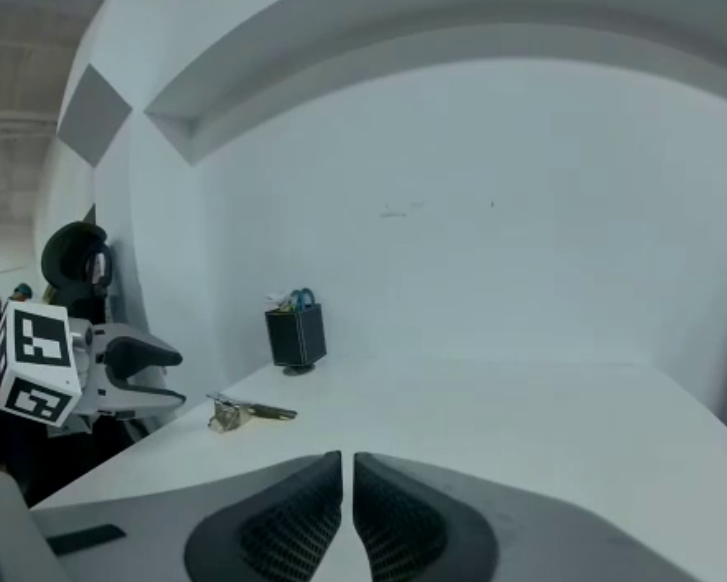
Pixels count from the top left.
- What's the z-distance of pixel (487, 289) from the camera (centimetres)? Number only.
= 44.5
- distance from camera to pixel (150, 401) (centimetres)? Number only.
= 18.9
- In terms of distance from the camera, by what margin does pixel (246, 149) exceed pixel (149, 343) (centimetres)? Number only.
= 36.3
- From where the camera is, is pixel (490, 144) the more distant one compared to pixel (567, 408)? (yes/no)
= yes
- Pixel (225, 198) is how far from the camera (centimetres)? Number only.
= 63.6
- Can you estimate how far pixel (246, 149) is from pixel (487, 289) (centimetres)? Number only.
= 67.3
